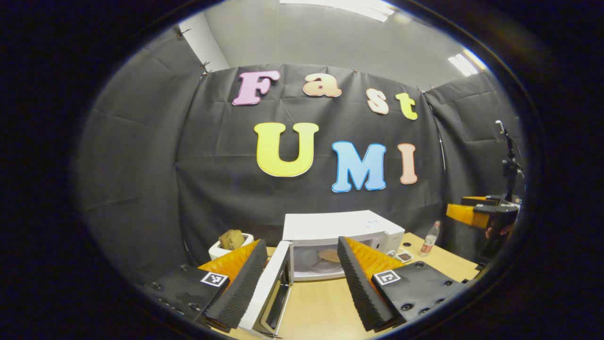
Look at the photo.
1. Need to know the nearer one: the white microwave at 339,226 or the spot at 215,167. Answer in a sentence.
Of the white microwave at 339,226 and the spot at 215,167, nearest the camera position is the white microwave at 339,226.
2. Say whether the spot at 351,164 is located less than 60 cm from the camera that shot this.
No
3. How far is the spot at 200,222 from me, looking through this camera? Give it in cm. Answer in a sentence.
Relative to the camera, the spot at 200,222 sits at a depth of 67.6 cm.
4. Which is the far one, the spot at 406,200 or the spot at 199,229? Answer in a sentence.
Between the spot at 406,200 and the spot at 199,229, the object deeper in the scene is the spot at 406,200.
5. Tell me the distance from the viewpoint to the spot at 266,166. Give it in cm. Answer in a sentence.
The spot at 266,166 appears at a camera distance of 76.6 cm.
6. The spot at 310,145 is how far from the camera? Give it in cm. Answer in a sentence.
As far as I can tell, the spot at 310,145 is 81.7 cm from the camera.
